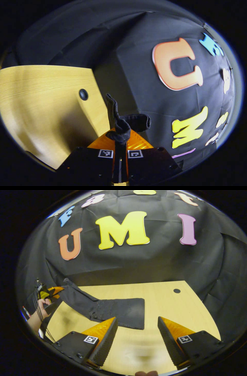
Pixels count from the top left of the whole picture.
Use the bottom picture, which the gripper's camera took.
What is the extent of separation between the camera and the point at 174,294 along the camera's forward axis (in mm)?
470

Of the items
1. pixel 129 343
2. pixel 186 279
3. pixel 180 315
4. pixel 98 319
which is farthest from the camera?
pixel 186 279

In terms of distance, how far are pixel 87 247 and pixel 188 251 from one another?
2.366ft

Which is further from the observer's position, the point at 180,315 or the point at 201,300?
the point at 201,300

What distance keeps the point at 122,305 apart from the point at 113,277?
28.7cm

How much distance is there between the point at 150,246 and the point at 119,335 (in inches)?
22.65

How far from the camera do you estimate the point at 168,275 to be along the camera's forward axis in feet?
1.888

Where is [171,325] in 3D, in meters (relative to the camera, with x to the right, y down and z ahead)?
(0.069, 0.072, 0.092)

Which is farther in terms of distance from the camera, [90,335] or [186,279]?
[186,279]

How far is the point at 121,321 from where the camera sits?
360 mm

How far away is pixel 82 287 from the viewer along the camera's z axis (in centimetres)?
78.8

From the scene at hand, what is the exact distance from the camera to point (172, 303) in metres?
0.410

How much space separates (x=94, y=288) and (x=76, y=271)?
24.7 centimetres

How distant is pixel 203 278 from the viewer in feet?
1.541

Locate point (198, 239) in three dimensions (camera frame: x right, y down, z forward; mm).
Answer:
(514, -372, 320)

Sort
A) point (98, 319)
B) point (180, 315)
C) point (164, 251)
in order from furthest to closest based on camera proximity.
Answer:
1. point (164, 251)
2. point (98, 319)
3. point (180, 315)

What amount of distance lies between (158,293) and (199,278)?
1.449 feet

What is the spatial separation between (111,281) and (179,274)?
573 mm

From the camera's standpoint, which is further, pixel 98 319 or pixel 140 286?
pixel 140 286

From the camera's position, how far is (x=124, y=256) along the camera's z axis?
0.509m

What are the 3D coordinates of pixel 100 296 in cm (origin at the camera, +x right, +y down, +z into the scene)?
(-18.0, 11.6, 60.2)

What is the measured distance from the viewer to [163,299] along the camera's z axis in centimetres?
45.3

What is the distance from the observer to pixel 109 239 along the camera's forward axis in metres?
0.457
